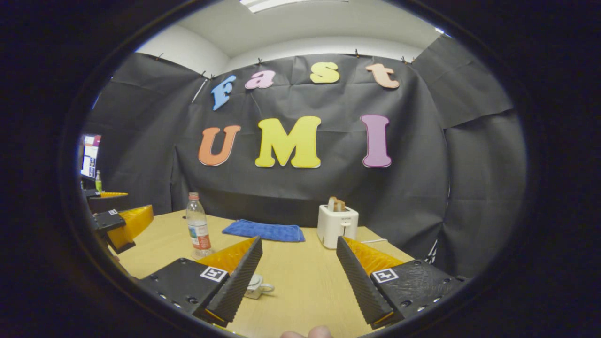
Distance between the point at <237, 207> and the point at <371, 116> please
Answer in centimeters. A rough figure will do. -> 91cm
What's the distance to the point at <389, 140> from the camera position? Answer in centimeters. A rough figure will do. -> 63cm
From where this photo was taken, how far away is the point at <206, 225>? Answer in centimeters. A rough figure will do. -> 35cm
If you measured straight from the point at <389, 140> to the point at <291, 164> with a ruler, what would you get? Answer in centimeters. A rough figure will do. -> 52cm
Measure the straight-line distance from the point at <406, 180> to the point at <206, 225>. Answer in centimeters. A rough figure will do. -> 87cm
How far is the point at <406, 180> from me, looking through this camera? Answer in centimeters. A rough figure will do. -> 62cm
